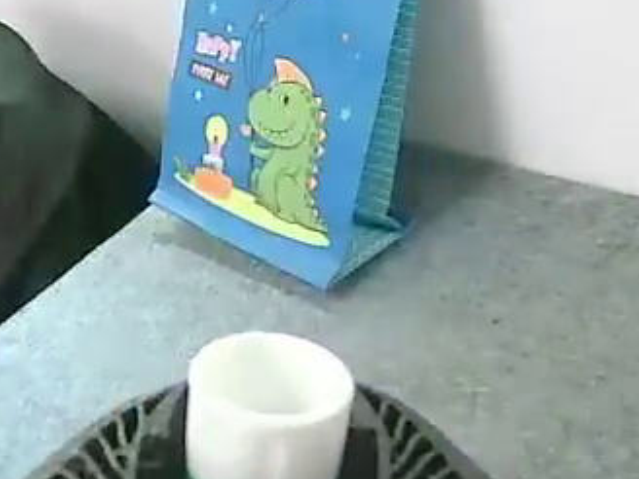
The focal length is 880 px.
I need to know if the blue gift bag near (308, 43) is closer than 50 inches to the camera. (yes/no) Yes
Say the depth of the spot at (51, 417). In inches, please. Around 21.0 inches
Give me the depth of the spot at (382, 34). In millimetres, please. Around 509 millimetres
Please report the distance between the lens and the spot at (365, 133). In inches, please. Around 20.6 inches
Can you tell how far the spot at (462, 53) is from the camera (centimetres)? Around 56.1 centimetres
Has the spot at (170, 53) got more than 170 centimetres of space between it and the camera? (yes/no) No
